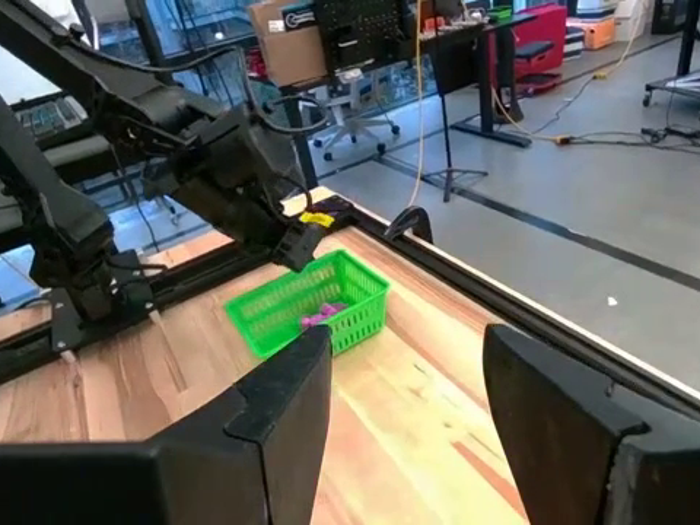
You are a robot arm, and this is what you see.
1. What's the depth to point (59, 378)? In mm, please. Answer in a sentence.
In camera coordinates, point (59, 378) has a depth of 561 millimetres.
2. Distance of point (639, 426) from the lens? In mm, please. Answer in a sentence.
The distance from the camera to point (639, 426) is 59 millimetres.
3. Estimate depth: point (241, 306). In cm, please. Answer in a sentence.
Along the camera's viewing axis, point (241, 306) is 52.4 centimetres out.
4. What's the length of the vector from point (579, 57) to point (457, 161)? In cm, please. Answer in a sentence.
The distance separating point (579, 57) and point (457, 161) is roughly 250.7 centimetres.
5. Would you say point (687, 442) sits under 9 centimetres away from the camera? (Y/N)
Y
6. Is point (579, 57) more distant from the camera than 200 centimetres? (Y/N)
Y
